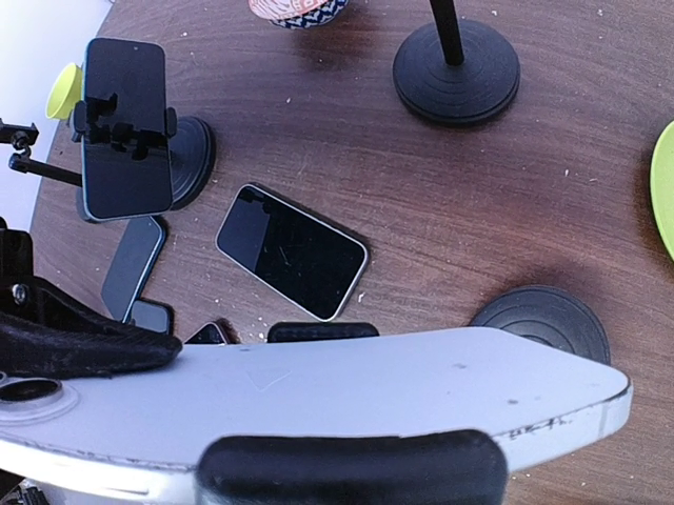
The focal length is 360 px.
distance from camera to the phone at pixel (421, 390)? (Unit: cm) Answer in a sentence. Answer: The camera sees the phone at pixel (421, 390) at a depth of 6.1 cm.
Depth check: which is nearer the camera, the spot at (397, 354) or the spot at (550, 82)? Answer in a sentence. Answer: Of the spot at (397, 354) and the spot at (550, 82), the one in front from the camera's view is the spot at (397, 354).
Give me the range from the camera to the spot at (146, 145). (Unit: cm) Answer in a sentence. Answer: The camera is separated from the spot at (146, 145) by 23.8 cm.
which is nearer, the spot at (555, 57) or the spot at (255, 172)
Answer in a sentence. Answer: Of the spot at (555, 57) and the spot at (255, 172), the shallower in depth is the spot at (555, 57).
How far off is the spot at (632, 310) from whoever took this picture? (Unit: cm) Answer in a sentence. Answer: The spot at (632, 310) lies at roughly 21.1 cm from the camera.
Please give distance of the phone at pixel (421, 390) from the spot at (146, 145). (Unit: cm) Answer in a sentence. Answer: A string stretched from the phone at pixel (421, 390) to the spot at (146, 145) would measure 26.3 cm.
